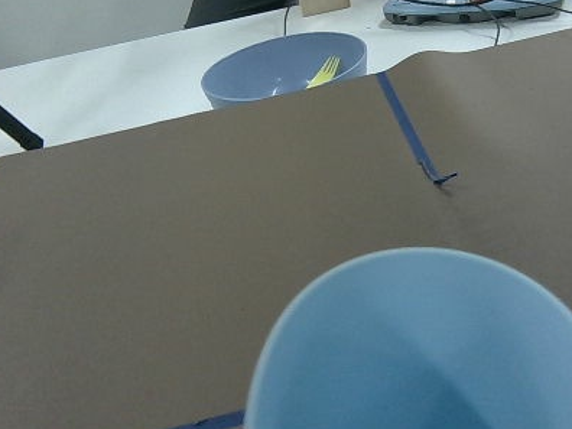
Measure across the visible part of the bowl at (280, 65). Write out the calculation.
True size ~ 19.8 cm
Edges: (201, 84), (365, 46)
Size in pixels = sqrt((365 - 201)**2 + (84 - 46)**2) = 168 px
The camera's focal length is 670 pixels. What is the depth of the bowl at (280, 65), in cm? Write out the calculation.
Depth = focal length * true size / size in pixels = 670 * 19.8 / 168 = 79.0 cm
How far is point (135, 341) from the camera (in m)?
0.406
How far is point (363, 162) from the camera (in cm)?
54.5
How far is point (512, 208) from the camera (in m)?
0.457
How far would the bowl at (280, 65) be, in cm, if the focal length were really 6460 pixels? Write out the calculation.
Depth = focal length * true size / size in pixels = 6460 * 19.8 / 168 = 761.4 cm
